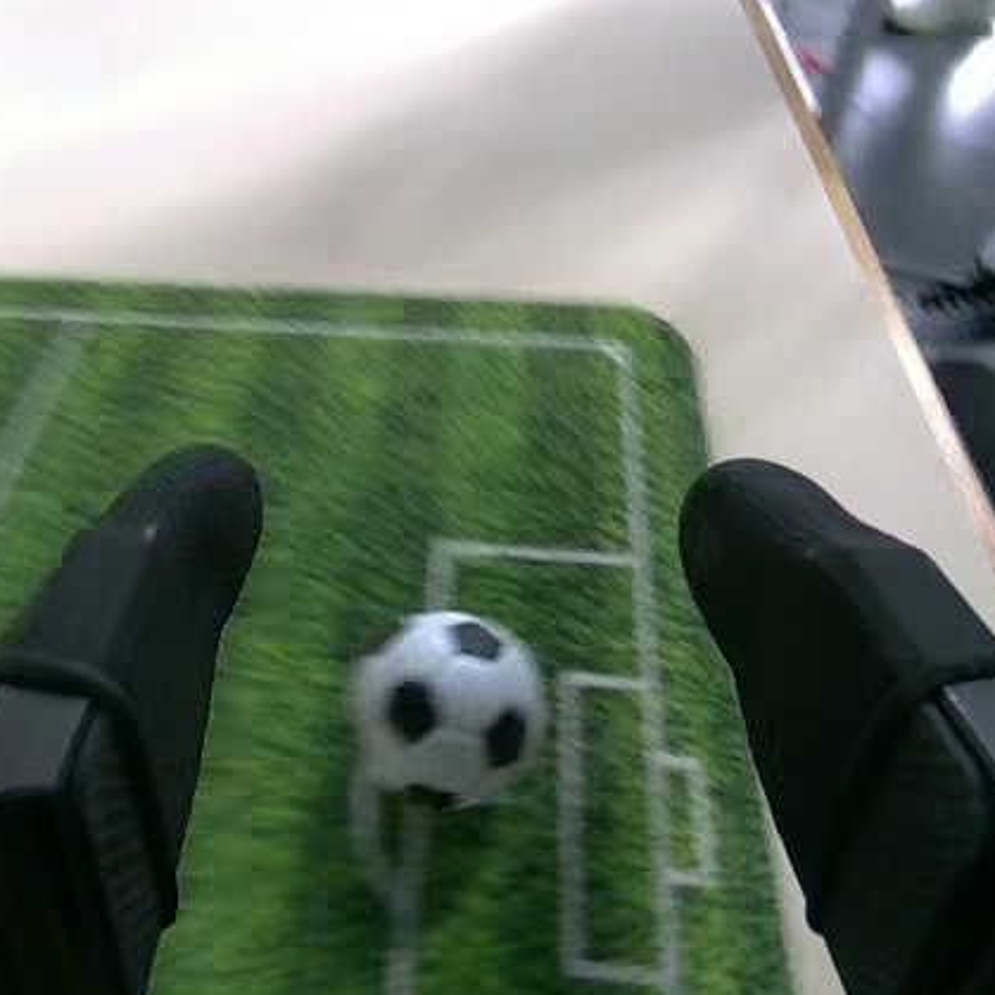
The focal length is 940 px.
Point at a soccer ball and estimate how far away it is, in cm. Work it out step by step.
Position in the image: (447, 701)
Edges: (448, 613), (448, 806)
Size in the image = 806 - 613 = 193 px
Real size ≈ 2.3 cm
Distance = focal length · real size / size in the image = 940 · 2.3 / 193 = 11.2 cm
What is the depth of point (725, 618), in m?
0.10
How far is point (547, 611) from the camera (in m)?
0.14
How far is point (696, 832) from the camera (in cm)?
11.5
